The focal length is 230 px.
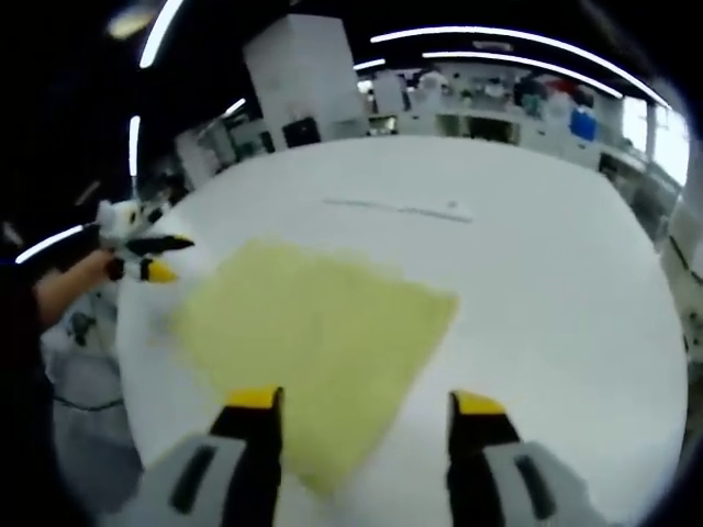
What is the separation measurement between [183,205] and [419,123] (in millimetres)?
2090

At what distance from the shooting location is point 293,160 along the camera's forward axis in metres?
0.88

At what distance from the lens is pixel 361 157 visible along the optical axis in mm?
656

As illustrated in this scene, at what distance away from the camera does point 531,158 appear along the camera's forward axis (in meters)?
0.49

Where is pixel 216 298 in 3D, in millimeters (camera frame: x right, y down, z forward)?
(-221, 21, 304)

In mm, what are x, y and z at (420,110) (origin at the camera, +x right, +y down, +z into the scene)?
(562, -1663, 1685)

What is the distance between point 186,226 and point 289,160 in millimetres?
538

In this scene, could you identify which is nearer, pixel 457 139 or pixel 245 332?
pixel 245 332

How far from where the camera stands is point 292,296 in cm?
26.9

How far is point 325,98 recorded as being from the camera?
2.08 m

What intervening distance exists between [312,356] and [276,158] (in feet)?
4.04

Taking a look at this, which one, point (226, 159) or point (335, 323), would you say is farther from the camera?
point (226, 159)

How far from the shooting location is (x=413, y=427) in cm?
14.8

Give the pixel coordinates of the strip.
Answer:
[401, 209]

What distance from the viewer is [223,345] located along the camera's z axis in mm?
239

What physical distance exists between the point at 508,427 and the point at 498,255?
0.24 m

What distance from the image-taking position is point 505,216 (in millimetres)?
303

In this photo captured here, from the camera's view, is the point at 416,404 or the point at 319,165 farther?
the point at 319,165
